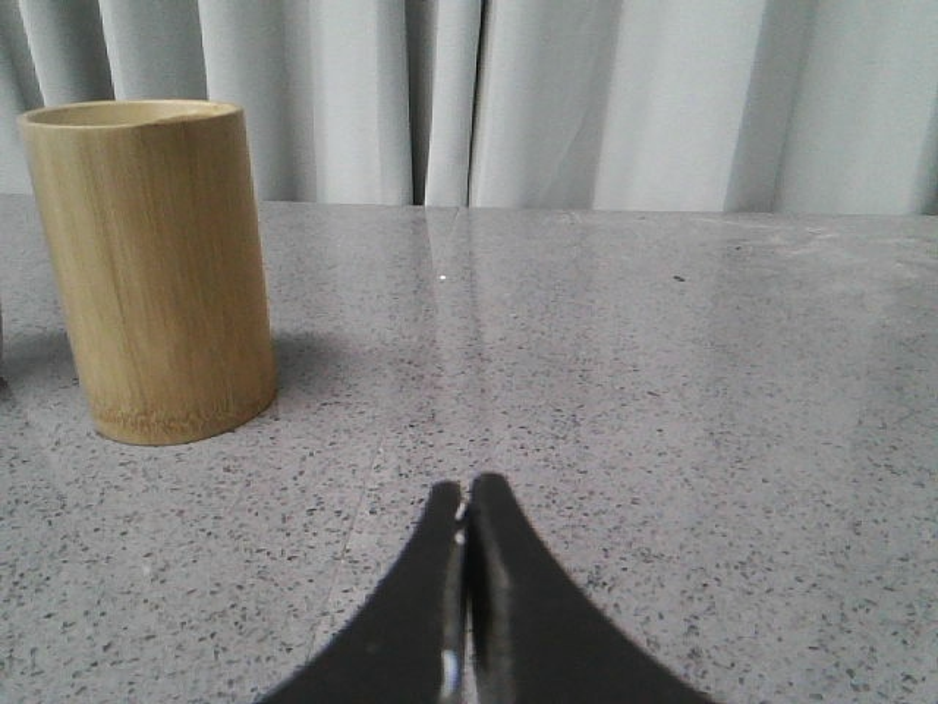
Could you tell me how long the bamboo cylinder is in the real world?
14.7 centimeters

